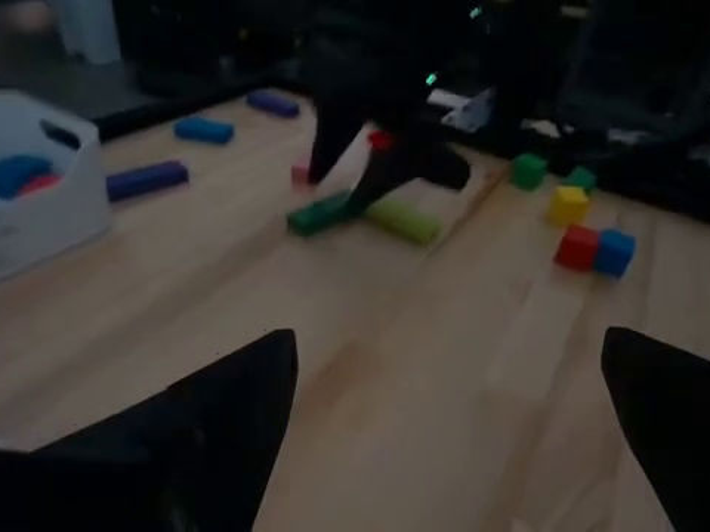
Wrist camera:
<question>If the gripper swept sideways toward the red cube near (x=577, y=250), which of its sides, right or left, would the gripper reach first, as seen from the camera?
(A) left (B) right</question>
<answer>(A)</answer>
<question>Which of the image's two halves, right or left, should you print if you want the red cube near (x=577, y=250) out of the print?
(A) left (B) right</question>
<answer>(A)</answer>
